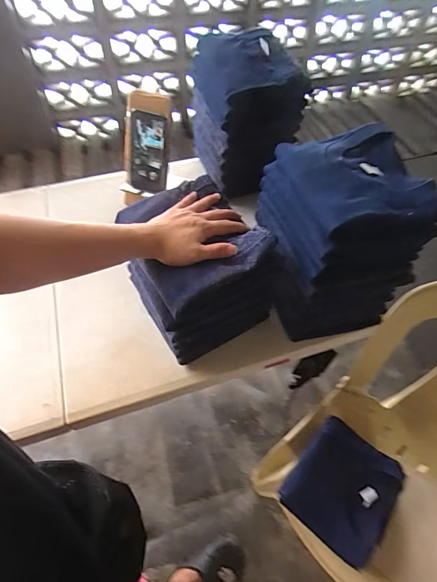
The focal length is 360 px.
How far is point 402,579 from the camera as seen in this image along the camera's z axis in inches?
29.35

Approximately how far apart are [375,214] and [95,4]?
2357mm

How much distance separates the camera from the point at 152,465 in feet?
4.308

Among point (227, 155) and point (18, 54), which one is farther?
point (18, 54)

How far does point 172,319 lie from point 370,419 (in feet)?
2.301

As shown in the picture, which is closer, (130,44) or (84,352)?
(84,352)

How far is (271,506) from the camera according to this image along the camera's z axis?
1237mm

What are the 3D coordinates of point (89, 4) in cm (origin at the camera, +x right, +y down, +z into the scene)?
(-71.2, -158.5, 195.9)

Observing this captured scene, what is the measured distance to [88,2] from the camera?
6.426 ft

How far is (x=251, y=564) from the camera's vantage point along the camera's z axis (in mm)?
1164

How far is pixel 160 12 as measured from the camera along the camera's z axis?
89.39 inches

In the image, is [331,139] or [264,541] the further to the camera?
[264,541]

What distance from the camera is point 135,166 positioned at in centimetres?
83.3

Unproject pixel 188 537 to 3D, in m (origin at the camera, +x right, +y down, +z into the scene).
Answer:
(-0.095, 0.796, 1.195)

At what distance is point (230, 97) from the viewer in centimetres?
68.9

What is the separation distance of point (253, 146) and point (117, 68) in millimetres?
2047

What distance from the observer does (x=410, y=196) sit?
1.586 feet

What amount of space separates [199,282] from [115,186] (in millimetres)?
557

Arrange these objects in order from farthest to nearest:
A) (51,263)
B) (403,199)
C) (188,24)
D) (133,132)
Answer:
1. (188,24)
2. (133,132)
3. (403,199)
4. (51,263)

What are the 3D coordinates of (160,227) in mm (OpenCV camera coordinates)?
(-83, -91, 514)

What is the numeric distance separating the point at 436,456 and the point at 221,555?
0.699 metres

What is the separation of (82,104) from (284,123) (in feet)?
7.232

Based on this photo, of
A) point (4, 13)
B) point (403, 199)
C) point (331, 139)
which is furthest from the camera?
point (4, 13)
